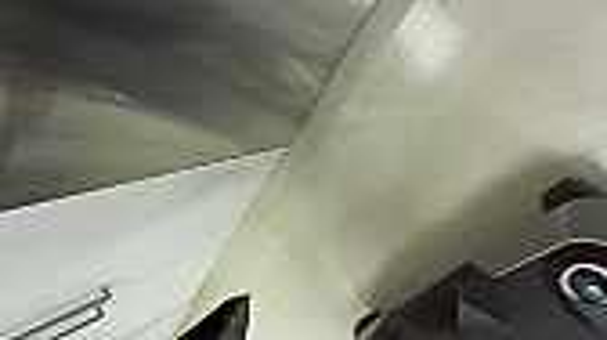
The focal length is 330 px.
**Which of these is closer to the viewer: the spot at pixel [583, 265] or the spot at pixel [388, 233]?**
spot at pixel [583, 265]

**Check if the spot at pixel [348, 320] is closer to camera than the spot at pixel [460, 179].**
nope

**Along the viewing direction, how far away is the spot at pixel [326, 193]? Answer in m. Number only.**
1.019

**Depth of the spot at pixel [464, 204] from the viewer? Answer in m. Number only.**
0.776

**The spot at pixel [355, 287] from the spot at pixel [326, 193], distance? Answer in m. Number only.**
0.307

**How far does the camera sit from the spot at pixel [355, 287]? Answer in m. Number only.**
1.017

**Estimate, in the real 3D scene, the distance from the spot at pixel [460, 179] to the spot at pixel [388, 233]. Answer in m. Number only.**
0.248

